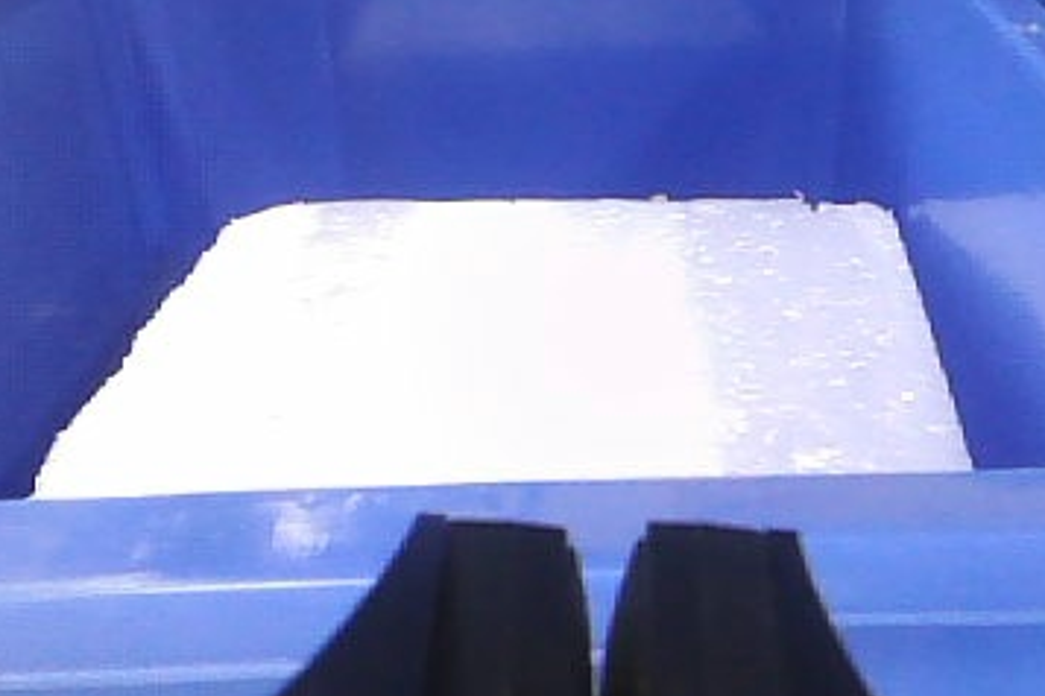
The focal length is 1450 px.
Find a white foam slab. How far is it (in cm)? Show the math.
Location: (346, 340)
Endpoints: (131, 352), (930, 327)
Span in the image = sqrt((930 - 131)**2 + (352 - 327)**2) = 799 px
Actual span ~ 24.3 cm
Distance from the camera = focal length * actual span / span in the image = 1450 * 24.3 / 799 = 44.1 cm
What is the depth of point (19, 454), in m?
0.491
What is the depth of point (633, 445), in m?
0.385
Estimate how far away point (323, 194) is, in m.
0.665
